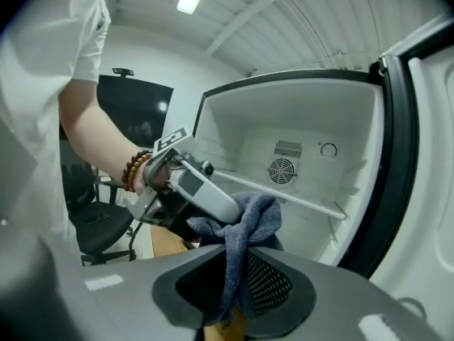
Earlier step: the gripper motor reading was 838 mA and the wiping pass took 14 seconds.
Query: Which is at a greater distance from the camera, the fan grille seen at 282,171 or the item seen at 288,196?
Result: The fan grille is more distant.
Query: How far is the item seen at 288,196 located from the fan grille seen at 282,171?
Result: Estimated: 7.1 inches.
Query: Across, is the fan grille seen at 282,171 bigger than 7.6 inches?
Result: no
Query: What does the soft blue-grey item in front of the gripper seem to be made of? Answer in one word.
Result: Fabric
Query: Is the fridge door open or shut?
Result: The fridge door is open.
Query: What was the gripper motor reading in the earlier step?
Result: The gripper motor reading was 838 mA.
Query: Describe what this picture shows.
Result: A person wearing a beaded bracelet holds a device next to a blue-grey cloth in front of an open, white-lined fridge, with a dark office chair behind them.
